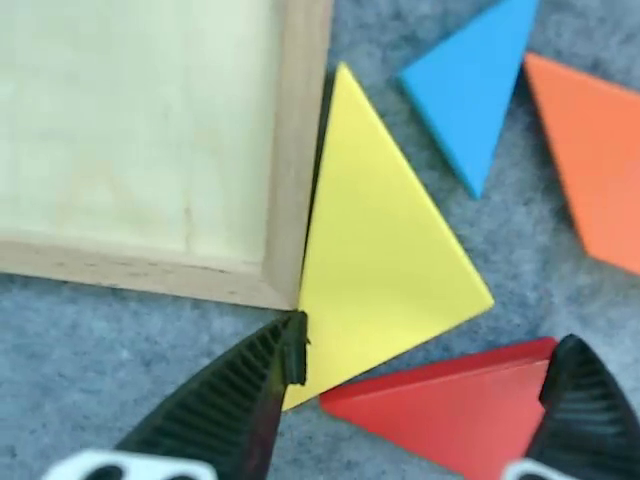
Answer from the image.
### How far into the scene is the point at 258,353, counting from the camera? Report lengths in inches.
That's 4.1 inches.

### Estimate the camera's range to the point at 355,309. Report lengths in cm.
Maybe 11.4 centimetres.

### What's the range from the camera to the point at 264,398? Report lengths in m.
Estimated at 0.093 metres.

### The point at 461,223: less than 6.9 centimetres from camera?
no

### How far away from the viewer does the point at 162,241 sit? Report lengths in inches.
The point at 162,241 sits about 4.5 inches away.

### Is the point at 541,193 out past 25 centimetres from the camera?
no

